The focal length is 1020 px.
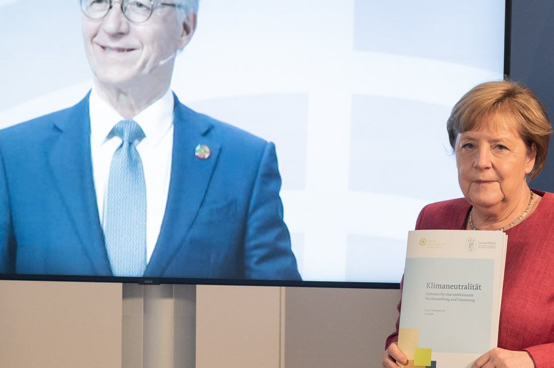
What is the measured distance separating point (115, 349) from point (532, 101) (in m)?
2.50

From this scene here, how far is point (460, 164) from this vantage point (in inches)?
74.0

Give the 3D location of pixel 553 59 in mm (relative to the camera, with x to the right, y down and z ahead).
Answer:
(1231, -554, 4528)

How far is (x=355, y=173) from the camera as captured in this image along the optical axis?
8.10ft

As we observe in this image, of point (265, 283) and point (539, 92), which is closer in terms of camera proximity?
point (265, 283)

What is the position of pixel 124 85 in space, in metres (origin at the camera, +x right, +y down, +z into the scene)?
(-0.36, -0.23, 2.46)

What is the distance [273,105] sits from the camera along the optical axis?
8.10 feet

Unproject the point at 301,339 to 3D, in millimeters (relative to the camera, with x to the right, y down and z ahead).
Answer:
(130, 823, 5360)

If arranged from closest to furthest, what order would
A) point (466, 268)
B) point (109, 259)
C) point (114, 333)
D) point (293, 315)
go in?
point (466, 268)
point (109, 259)
point (114, 333)
point (293, 315)

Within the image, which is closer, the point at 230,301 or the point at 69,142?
the point at 69,142

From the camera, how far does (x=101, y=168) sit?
8.00ft

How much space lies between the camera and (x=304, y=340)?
536cm

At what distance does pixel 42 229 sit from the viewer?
242 cm

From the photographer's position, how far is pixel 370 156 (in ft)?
8.09

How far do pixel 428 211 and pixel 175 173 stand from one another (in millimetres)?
663

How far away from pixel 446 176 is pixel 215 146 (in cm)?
57

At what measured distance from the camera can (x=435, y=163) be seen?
8.13 ft

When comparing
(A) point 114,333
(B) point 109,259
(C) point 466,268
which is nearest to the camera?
(C) point 466,268

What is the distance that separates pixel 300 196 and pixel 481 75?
54 centimetres

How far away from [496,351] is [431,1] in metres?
1.03

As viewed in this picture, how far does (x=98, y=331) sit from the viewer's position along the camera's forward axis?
394cm

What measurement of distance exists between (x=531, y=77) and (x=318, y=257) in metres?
2.58

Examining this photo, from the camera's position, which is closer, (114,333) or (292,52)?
(292,52)
